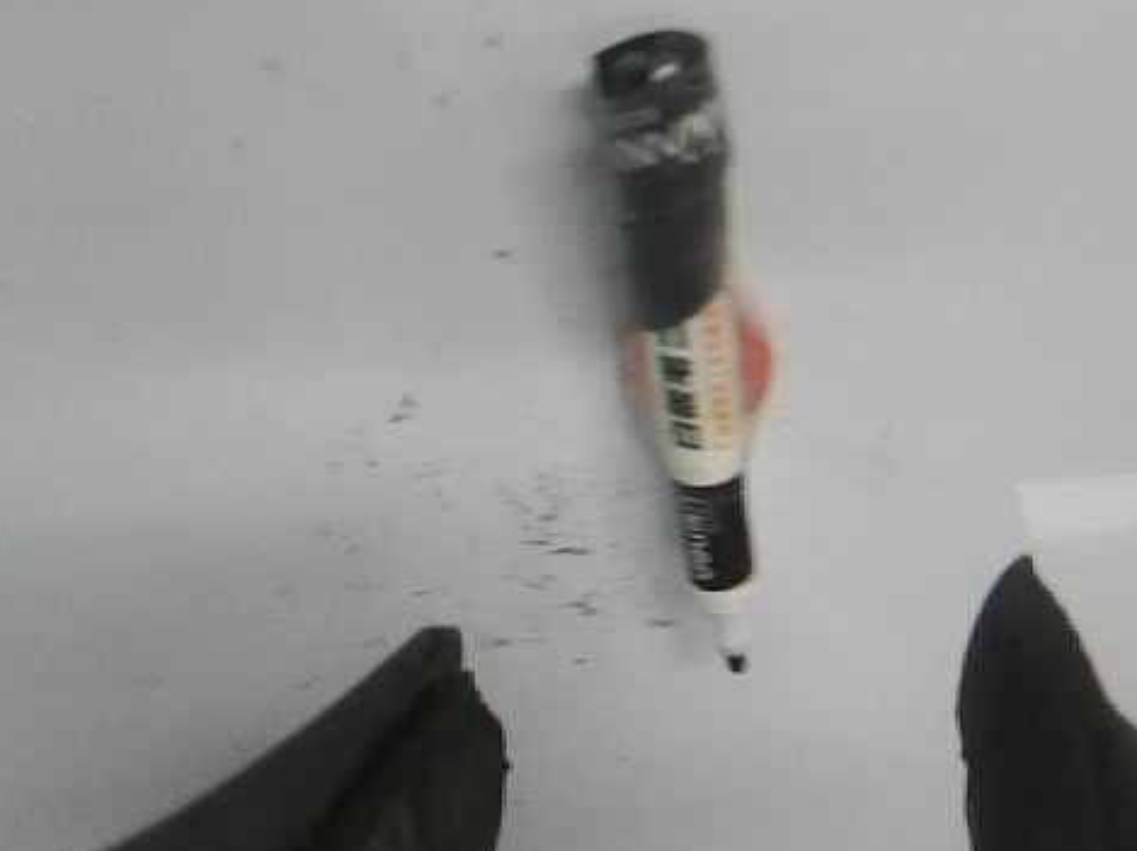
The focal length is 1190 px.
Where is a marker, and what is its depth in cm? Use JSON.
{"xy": [696, 362], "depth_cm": 21.3}
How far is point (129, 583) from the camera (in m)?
0.268
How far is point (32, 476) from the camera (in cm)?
25.0
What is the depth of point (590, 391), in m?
0.246
